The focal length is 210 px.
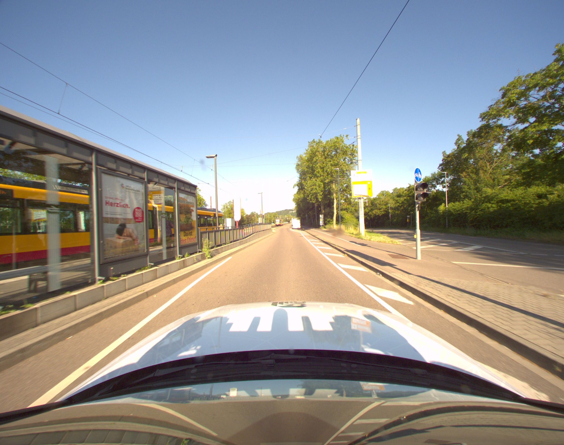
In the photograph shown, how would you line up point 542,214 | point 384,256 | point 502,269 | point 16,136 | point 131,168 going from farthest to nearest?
1. point 542,214
2. point 384,256
3. point 502,269
4. point 131,168
5. point 16,136

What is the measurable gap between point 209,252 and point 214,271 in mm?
2157

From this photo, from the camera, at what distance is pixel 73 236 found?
944 centimetres

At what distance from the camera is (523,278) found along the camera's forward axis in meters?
5.63

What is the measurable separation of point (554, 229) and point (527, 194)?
5432mm

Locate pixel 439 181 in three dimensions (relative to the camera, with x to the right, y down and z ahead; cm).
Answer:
(3617, -924, 4972)

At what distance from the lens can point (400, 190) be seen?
65.7 metres

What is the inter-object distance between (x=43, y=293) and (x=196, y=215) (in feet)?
16.2

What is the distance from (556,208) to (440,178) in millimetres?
35153

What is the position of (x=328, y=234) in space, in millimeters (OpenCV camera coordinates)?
(5135, 1582, 25314)

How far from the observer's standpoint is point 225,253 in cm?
988

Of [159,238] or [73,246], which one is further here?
[73,246]

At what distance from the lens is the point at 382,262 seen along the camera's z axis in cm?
740

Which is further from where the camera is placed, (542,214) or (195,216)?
(542,214)

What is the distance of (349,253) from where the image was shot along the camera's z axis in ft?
32.5

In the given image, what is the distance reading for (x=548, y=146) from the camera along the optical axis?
13.2 meters

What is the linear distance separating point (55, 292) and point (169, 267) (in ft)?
8.40

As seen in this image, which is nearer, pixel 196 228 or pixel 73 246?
pixel 196 228

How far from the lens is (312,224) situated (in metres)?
67.4

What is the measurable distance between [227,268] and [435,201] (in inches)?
2346

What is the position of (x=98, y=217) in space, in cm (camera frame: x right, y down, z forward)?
(-359, -7, 404)

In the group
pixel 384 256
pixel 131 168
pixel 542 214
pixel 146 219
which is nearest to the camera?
pixel 131 168

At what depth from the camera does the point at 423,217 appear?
50.0 metres
